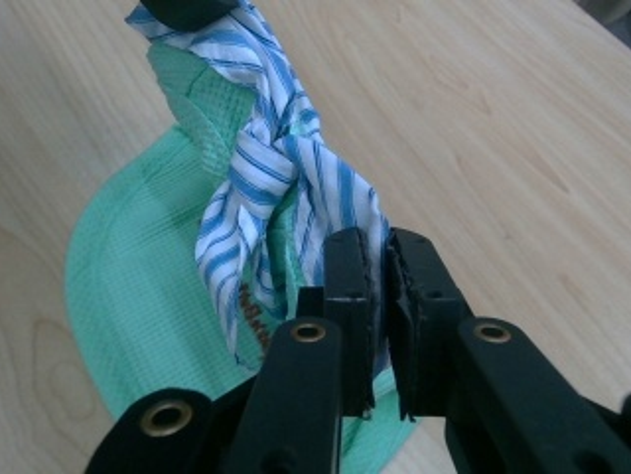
From the camera's viewpoint, the closer of the surface at (46, 388) and the striped cloth seen at (263, 168) is the striped cloth seen at (263, 168).
The z-distance from the camera to the surface at (182, 239) is 19.5 cm.
Measured from the camera, the surface at (184, 32) is 13.3 cm away.
